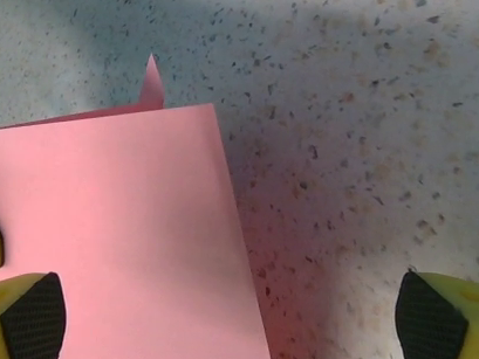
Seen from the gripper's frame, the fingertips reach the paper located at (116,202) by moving 2.7 centimetres to the left, 0.7 centimetres up and 2.2 centimetres forward.
